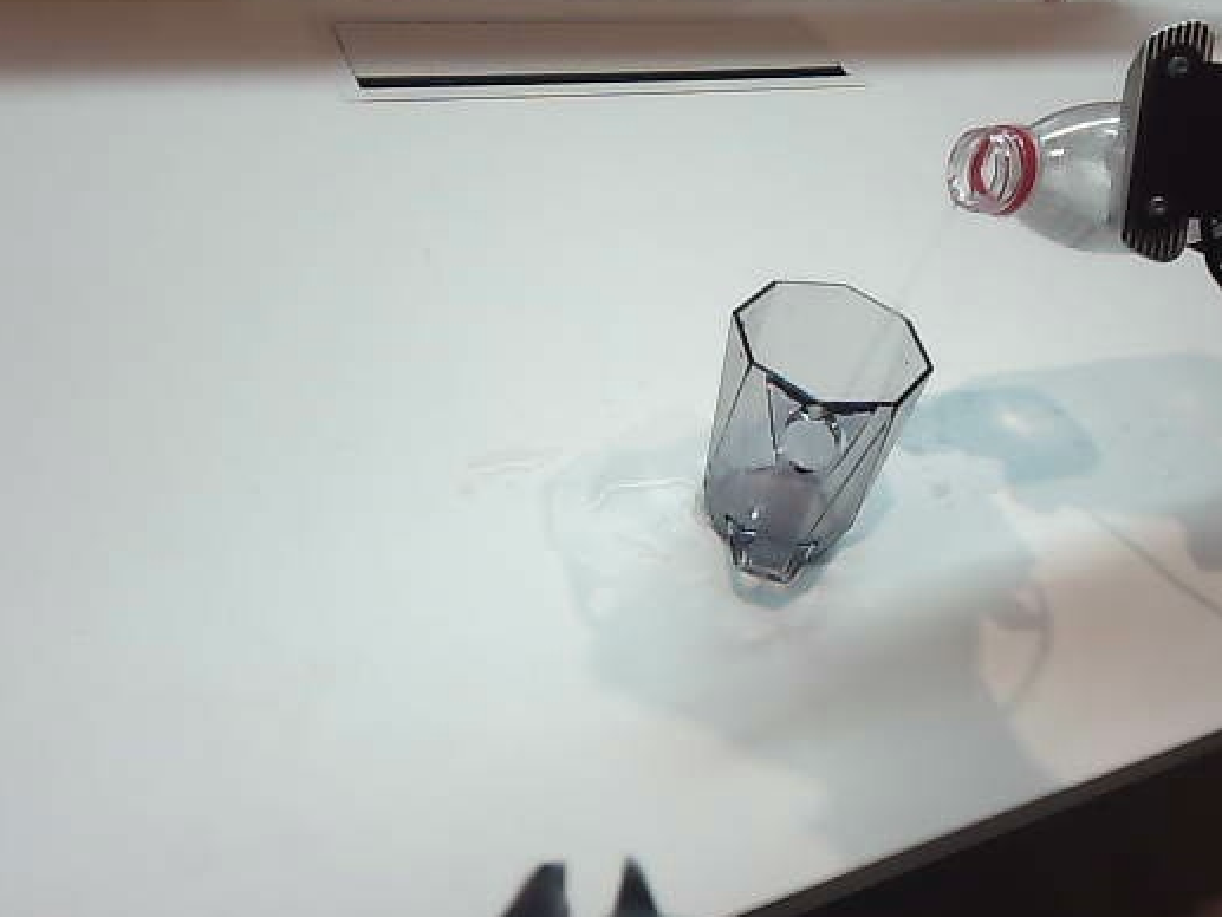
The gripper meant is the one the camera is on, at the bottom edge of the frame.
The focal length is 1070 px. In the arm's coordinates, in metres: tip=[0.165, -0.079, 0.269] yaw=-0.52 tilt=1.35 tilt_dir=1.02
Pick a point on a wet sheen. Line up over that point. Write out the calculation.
Wet sheen: at (608, 528)
Spot straight below the gripper: below the image
Gap right in the image ≈ 0.003 m
Gap up in the image ≈ 0.292 m
Image right, in the arm's axes = (cos(yaw), sin(yaw)) = (cos(-0.52), sin(-0.52)) = (0.868, -0.497)
Image up, in the arm's axes = (-sin(yaw), cos(yaw)) = (0.497, 0.868)
Move = gap right × image right + gap up × image up = 0.003 × (0.868, -0.497) + 0.292 × (0.497, 0.868) = (0.148, 0.252) m
New position = tip + move = (0.165, -0.079) + (0.148, 0.252) = (0.313, 0.173) m
Distance to move = √(0.148² + 0.252²) = 0.292 m
Already lined up (within 0.02 m)? 0.292 ≥ 0.02, so no
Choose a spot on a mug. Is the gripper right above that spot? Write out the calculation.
Mug: at (816, 426)
Spot straight below the gripper: below the image
Gap right in the image ≈ 0.075 m
Gap up in the image ≈ 0.270 m
Image right, in the arm's axes = (cos(yaw), sin(yaw)) = (cos(-0.52), sin(-0.52)) = (0.868, -0.497)
Image up, in the arm's axes = (-sin(yaw), cos(yaw)) = (0.497, 0.868)
Move = gap right × image right + gap up × image up = 0.075 × (0.868, -0.497) + 0.270 × (0.497, 0.868) = (0.199, 0.197) m
New position = tip + move = (0.165, -0.079) + (0.199, 0.197) = (0.364, 0.118) m
Distance to move = √(0.199² + 0.197²) = 0.280 m
Lined up (within 0.02 m)? 0.280 ≥ 0.02, so no
